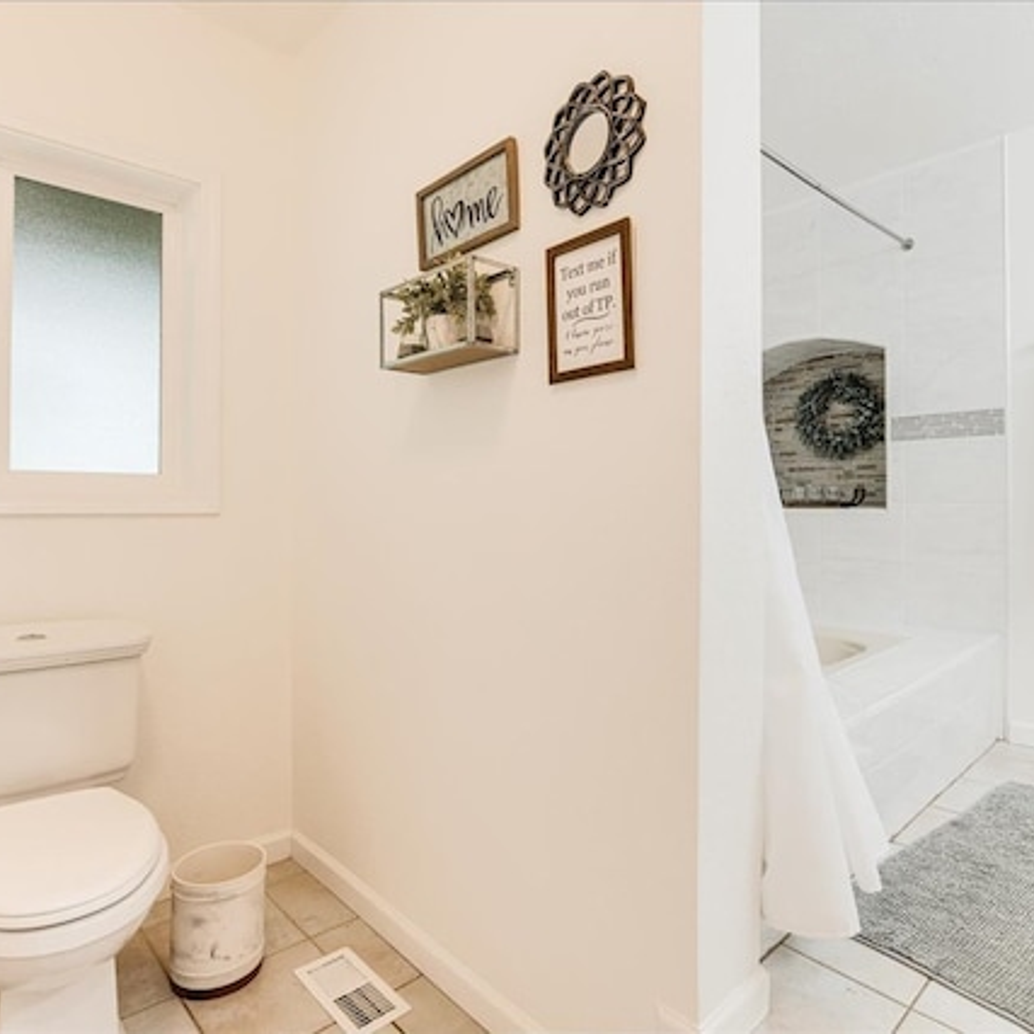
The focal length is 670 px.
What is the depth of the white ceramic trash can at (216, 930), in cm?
152.0
